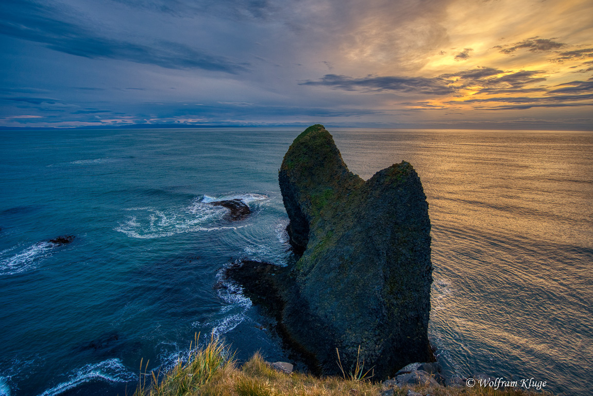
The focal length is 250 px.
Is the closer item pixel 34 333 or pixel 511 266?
pixel 34 333

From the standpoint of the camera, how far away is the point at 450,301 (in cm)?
1984

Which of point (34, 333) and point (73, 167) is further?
point (73, 167)

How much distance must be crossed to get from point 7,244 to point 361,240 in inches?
1495

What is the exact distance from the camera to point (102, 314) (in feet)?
61.3

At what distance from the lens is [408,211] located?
1555cm

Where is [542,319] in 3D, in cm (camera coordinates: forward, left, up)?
(1778, -1749, -862)

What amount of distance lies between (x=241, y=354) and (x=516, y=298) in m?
21.2

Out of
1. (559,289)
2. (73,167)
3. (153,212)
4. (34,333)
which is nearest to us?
(34,333)

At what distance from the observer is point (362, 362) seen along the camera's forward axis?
12953 millimetres

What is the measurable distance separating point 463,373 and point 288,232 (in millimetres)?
21176

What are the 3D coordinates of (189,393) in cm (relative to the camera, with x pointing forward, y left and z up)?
(757, 324, -591)

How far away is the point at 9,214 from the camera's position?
3566cm

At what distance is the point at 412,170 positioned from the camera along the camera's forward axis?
53.3ft

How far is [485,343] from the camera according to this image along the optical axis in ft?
53.7

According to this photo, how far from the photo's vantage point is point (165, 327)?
17656mm

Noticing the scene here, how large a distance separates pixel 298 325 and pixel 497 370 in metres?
12.0

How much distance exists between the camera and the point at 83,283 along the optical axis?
2192cm

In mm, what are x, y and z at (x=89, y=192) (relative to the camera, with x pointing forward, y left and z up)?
(46219, 38136, 999)

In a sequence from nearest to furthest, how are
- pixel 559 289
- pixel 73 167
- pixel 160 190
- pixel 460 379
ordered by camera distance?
pixel 460 379 < pixel 559 289 < pixel 160 190 < pixel 73 167

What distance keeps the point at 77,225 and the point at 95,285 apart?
15723 millimetres

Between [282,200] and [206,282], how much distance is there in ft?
79.2

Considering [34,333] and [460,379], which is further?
[34,333]
